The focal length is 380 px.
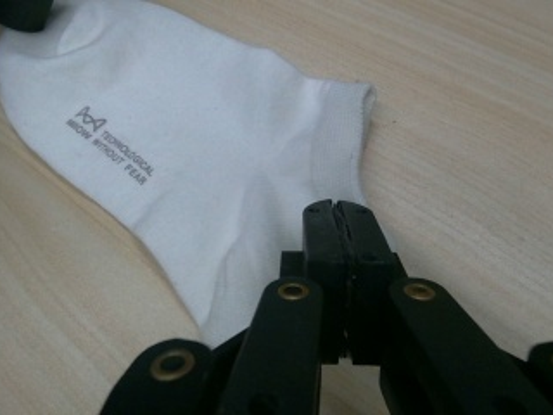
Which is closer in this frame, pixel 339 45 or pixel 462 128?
pixel 462 128

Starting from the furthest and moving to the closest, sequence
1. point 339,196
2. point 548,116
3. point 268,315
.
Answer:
point 548,116, point 339,196, point 268,315

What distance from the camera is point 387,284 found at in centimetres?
7.0

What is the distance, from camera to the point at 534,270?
0.10m

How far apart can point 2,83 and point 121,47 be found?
1.95 inches

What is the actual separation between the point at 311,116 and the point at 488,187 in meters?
0.06

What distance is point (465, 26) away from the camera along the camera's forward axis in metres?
0.14

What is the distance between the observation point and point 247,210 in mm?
103

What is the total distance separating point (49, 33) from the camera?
6.51 inches

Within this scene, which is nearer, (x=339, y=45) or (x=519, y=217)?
(x=519, y=217)

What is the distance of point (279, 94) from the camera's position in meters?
0.14

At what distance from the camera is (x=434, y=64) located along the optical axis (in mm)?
134

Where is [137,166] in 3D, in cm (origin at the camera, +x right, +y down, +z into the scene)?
(-4.9, -1.4, 13.6)

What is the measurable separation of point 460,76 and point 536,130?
0.105 feet

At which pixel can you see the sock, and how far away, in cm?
(197, 165), 13.3 cm

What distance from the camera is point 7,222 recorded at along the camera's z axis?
13.9cm

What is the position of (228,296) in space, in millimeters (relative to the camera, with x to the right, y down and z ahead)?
(-12, 22, 95)

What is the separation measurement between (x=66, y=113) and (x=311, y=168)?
0.339 feet
